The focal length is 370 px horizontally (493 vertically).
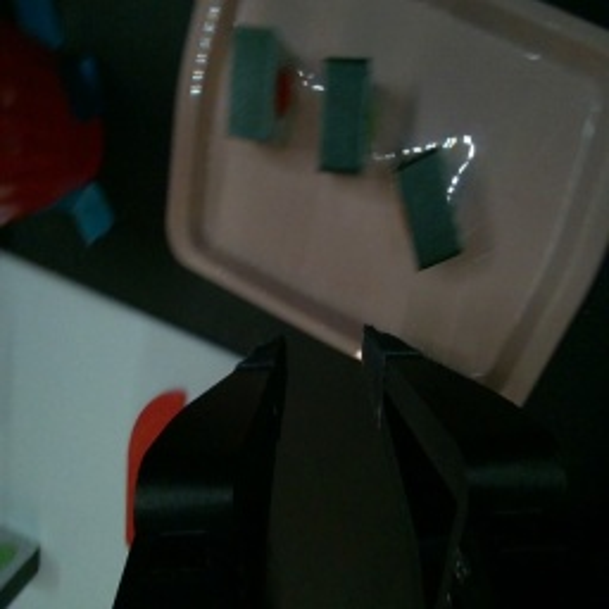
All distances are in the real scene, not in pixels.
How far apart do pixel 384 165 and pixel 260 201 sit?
0.254 feet

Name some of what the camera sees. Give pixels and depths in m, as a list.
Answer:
- pink tray (298, 227): 0.231 m

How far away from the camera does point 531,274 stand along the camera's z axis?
20.5 centimetres

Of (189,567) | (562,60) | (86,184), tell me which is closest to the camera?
(189,567)

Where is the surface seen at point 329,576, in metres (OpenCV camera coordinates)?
(0.016, 0.146, 0.266)

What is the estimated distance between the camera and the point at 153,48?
0.235m

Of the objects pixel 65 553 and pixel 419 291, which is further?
pixel 65 553

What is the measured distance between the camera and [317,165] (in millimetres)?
223

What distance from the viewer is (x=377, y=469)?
24.3cm

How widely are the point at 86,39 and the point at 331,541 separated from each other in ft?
0.999

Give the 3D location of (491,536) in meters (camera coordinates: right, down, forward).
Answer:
(0.034, 0.032, 0.069)

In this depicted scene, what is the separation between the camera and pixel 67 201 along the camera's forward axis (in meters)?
0.260

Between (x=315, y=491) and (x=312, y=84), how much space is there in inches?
7.77

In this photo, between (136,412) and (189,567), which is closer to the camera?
(189,567)

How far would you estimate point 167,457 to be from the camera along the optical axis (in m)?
0.073

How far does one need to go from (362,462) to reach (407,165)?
0.467 feet

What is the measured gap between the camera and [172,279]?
25.6 centimetres

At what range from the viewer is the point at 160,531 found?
70 mm
